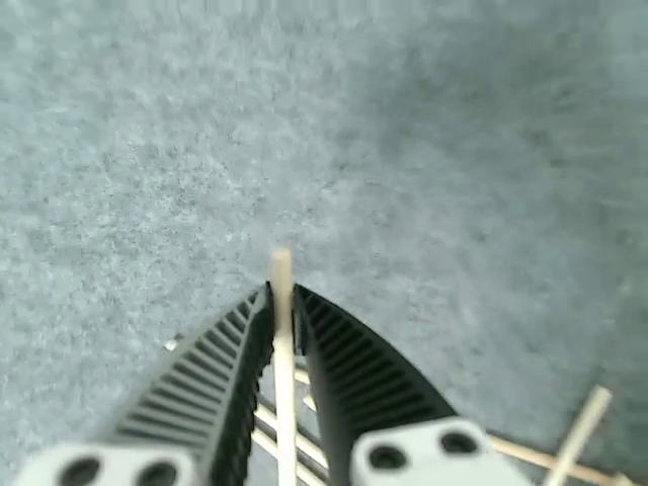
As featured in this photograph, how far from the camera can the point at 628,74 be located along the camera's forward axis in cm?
19.0

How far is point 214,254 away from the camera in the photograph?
230mm

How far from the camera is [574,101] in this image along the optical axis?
0.20 metres

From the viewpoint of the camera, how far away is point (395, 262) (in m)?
0.22

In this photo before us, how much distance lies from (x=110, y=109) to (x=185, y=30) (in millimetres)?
54

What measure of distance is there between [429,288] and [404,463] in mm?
150

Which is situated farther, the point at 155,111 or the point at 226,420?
the point at 155,111

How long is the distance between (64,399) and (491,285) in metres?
0.24

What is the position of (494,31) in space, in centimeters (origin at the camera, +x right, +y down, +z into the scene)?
(7.4, -9.2, 19.7)

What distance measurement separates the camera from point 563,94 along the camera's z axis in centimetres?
19.6

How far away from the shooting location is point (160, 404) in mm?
86

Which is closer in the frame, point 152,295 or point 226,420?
point 226,420

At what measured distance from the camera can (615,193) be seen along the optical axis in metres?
0.20

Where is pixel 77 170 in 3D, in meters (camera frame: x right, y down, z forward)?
(-0.126, -0.039, 0.236)

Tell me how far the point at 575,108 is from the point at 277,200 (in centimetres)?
13.7

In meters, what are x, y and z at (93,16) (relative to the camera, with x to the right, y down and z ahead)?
(-0.111, -0.111, 0.222)

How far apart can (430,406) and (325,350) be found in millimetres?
29

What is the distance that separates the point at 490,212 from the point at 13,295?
9.89 inches

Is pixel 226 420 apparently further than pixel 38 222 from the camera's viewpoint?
No

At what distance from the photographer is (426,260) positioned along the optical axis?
8.45 inches

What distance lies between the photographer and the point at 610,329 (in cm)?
20.8
